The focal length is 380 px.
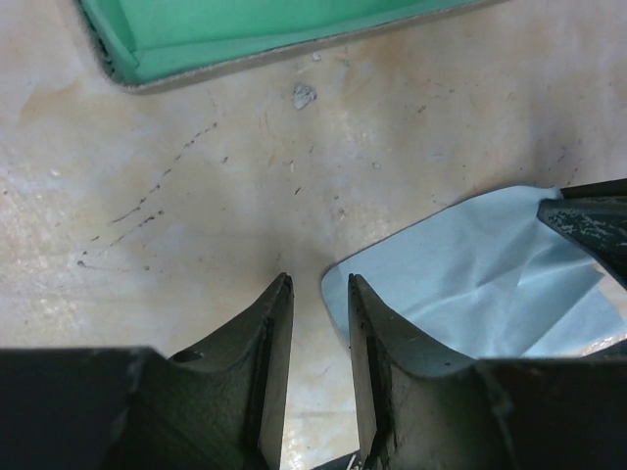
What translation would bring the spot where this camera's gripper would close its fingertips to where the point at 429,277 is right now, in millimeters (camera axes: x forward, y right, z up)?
(21, 48, 0)

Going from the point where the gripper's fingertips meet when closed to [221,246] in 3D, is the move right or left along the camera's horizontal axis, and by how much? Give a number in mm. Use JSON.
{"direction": "left", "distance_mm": 37}

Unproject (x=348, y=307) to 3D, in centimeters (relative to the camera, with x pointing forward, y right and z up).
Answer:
(16.0, 1.2, -3.0)

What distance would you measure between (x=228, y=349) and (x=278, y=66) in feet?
0.322

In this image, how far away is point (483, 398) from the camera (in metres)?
0.033

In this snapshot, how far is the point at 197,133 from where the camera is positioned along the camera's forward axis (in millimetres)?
131

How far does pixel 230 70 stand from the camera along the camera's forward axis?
5.06 inches

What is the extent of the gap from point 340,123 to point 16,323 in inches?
5.30

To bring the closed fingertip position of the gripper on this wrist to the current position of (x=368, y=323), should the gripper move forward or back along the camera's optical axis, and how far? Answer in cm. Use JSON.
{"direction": "back", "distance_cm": 5.4}

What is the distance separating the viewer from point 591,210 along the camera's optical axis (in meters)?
0.146

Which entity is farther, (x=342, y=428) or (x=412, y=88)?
(x=342, y=428)

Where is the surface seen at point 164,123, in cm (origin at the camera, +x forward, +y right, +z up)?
(12.8, -5.2, 3.7)

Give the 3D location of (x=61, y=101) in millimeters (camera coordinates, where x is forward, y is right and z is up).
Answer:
(118, -80, 42)

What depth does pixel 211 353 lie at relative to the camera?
7.5 cm

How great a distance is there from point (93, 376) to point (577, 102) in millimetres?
204

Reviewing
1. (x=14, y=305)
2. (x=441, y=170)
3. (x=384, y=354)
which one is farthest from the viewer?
(x=441, y=170)

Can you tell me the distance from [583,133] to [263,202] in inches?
5.86

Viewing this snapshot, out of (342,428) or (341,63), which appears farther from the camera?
(342,428)

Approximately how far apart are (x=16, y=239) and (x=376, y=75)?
0.449ft

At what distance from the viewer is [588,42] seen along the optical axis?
16.2 cm

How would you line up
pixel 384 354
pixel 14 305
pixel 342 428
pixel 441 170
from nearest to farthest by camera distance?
pixel 384 354
pixel 14 305
pixel 441 170
pixel 342 428

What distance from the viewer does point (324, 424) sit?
176mm

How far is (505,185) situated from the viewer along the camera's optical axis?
0.169 metres

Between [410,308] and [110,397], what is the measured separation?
0.153 metres

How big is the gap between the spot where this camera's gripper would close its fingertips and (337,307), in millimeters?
18

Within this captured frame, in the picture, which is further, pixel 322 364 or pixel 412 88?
pixel 322 364

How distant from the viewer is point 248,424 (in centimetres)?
6.4
